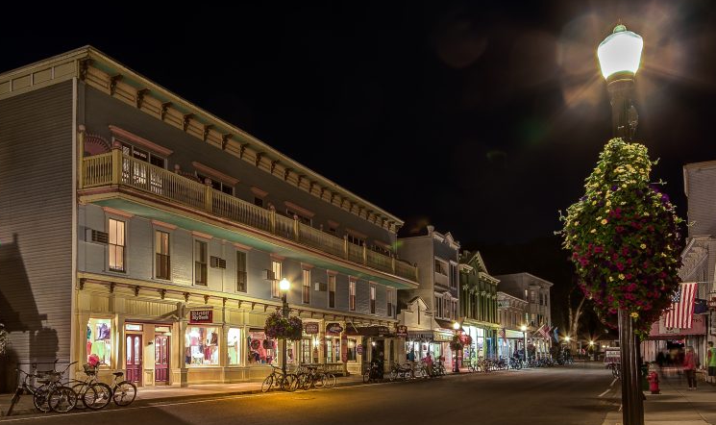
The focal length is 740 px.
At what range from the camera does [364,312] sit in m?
46.4

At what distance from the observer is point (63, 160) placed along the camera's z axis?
24.4m

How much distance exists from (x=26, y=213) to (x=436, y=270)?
123 ft

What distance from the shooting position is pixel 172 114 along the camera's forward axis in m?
29.0

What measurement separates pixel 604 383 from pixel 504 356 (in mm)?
44456

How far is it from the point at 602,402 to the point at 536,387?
932 cm

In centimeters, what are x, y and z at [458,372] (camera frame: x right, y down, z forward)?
(702, 1117, 5184)

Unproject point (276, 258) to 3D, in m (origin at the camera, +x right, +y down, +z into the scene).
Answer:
(-3.95, 2.21, 35.71)

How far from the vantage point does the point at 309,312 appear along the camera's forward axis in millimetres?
38770

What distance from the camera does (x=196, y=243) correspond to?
29.4m

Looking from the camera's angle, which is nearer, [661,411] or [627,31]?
[627,31]

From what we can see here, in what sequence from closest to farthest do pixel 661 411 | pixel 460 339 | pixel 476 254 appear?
pixel 661 411, pixel 460 339, pixel 476 254

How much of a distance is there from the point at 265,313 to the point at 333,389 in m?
6.37

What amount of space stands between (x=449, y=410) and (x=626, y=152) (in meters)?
12.9

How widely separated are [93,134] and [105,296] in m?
5.52

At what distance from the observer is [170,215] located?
2649 cm

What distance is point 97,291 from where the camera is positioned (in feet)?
79.3

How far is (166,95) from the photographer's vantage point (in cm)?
2813

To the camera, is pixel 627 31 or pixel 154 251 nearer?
pixel 627 31

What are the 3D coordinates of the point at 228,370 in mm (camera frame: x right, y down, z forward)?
(-5380, 6556, 30408)

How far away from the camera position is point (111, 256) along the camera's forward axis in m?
25.0

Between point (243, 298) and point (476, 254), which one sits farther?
point (476, 254)

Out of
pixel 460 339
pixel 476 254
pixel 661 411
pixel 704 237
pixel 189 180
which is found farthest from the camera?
pixel 476 254
